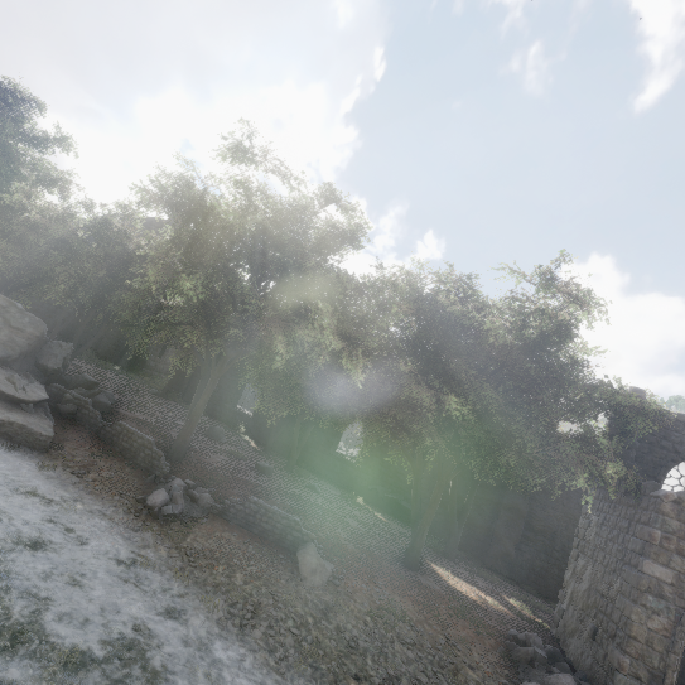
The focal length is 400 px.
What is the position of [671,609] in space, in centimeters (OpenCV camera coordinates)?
(862, 703, 1118)

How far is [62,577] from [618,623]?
1438 cm

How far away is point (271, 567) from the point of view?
11.6m

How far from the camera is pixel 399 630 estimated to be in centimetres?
1135

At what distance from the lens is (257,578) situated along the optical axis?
35.6ft

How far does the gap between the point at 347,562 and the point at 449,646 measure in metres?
3.56

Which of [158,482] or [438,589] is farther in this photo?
[438,589]

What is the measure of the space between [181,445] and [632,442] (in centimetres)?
1692

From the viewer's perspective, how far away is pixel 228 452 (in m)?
19.1

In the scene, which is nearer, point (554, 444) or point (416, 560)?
point (554, 444)

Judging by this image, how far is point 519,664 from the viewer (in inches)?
481

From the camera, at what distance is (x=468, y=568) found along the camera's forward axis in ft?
68.2

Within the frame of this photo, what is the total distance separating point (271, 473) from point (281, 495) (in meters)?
2.83

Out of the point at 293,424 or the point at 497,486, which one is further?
the point at 293,424

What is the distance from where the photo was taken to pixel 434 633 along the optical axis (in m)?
11.9

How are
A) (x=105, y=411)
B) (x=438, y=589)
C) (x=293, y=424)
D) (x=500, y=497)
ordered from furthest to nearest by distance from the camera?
(x=293, y=424)
(x=500, y=497)
(x=105, y=411)
(x=438, y=589)

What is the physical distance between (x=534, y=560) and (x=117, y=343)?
32.5 m

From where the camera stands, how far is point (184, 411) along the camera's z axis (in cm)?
2486

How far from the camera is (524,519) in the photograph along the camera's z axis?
2463 centimetres

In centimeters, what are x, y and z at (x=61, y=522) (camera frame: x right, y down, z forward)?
(-703, 450, 986)

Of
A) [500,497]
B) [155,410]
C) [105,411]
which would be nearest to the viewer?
[105,411]

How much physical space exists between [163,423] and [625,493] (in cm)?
1829

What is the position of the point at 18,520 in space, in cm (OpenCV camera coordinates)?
(-771, 422, 934)
